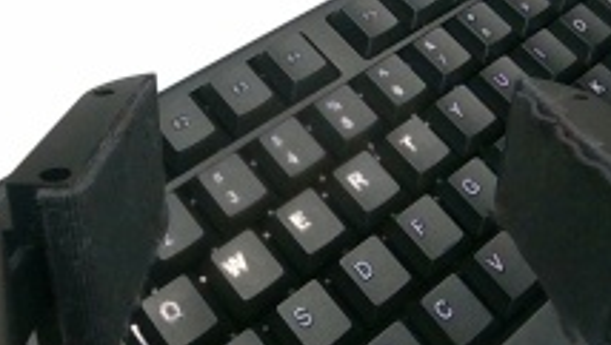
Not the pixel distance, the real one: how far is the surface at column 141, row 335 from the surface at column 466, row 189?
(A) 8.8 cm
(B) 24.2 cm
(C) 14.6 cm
A
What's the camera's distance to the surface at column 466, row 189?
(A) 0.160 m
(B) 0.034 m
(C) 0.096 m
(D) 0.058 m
A
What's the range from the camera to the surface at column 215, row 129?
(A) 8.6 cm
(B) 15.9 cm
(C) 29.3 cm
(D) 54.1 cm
B
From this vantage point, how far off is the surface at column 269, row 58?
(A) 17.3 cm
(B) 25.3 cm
A
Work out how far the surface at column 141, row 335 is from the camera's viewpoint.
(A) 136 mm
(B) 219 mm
A
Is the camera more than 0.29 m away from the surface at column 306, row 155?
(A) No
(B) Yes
A
